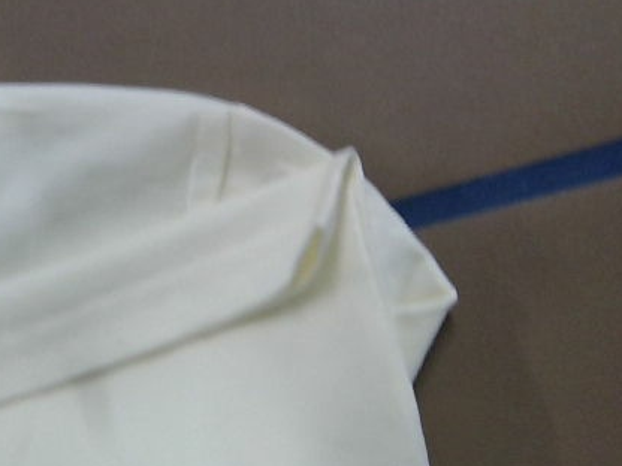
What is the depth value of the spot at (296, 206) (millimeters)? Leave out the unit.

200

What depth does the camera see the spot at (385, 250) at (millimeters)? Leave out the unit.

197

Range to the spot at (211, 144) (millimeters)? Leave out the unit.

206

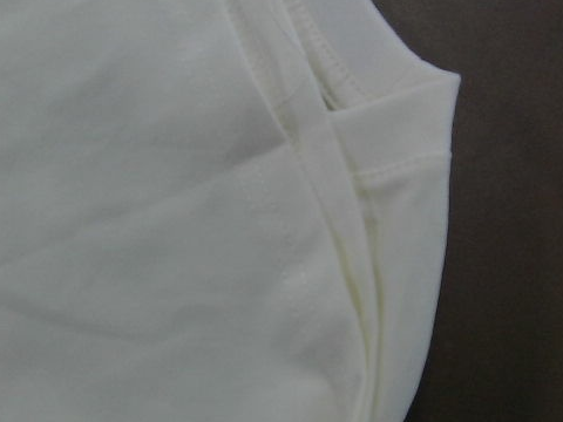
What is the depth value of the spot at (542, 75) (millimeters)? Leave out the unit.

170

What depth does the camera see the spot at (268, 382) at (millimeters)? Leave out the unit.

166

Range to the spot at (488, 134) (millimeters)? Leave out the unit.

170

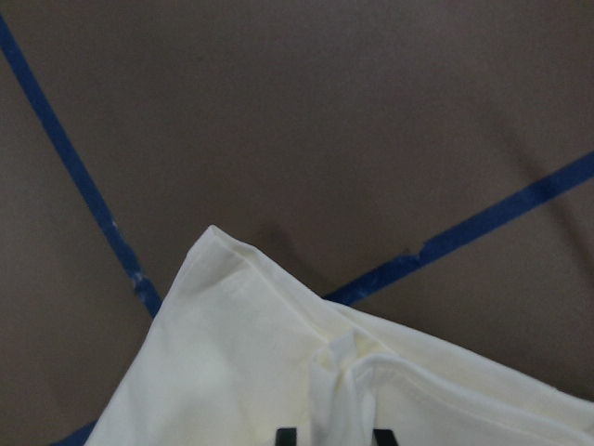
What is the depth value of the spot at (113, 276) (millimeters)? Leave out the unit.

234

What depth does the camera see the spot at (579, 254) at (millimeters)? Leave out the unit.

187

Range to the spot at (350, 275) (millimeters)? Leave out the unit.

209

